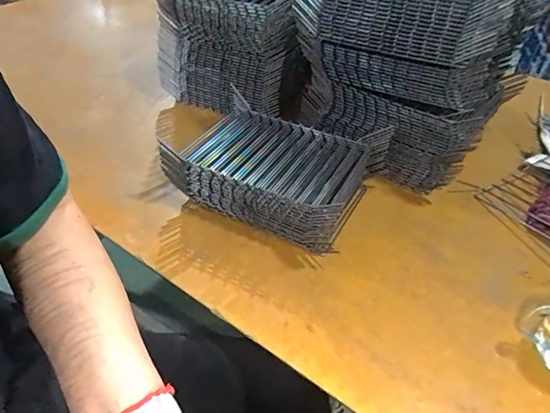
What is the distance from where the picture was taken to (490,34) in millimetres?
593

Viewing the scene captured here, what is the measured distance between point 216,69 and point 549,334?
0.734 m

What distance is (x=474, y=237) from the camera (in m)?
0.680

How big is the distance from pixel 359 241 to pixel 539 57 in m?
2.258

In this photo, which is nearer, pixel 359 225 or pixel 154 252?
pixel 154 252

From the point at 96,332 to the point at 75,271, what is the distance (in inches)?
1.91

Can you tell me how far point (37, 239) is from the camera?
0.970 feet

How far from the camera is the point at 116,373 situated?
24.8 cm

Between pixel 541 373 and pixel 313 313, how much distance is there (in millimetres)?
267

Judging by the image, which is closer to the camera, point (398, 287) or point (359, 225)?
point (398, 287)

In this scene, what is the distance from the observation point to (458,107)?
67.9cm

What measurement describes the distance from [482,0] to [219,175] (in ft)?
1.415

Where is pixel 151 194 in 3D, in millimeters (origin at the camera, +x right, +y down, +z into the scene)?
(-206, -20, 698)

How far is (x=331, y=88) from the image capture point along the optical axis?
0.761 metres

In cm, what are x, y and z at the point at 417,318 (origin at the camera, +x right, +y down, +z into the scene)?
(18.0, 14.2, 54.9)

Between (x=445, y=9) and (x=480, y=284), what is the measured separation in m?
0.382

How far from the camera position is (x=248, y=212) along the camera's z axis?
637mm

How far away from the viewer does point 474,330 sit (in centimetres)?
54.5

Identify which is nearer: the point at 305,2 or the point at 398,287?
the point at 398,287

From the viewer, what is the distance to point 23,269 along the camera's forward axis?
0.288 meters

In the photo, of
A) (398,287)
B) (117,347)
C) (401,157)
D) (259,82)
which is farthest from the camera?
(259,82)

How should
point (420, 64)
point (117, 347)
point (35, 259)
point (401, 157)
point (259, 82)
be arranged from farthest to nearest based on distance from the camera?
point (259, 82)
point (401, 157)
point (420, 64)
point (35, 259)
point (117, 347)

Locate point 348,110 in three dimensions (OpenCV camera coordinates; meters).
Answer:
(0.129, -0.171, 0.760)
